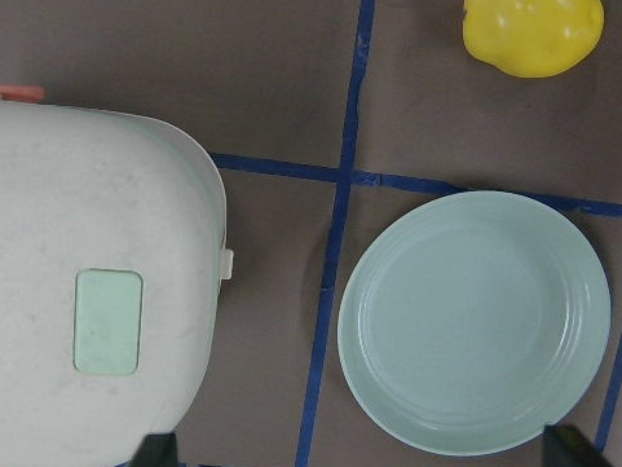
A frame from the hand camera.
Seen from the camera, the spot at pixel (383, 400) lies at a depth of 45.1 cm.
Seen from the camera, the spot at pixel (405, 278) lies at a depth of 43.9 cm.
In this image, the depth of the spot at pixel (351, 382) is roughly 43.7 cm.
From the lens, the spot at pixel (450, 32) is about 41.6 cm away.
